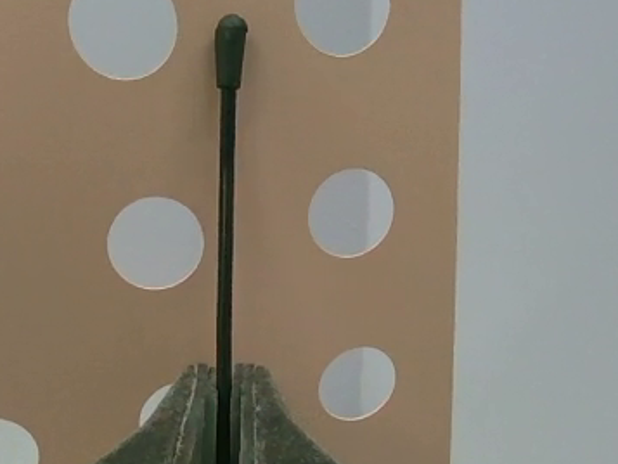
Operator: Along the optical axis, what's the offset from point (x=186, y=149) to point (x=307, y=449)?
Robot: -4.0cm
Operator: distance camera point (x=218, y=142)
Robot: 13.6cm
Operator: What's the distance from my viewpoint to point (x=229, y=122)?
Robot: 13.2cm
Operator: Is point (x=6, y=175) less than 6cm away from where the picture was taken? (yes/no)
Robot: No
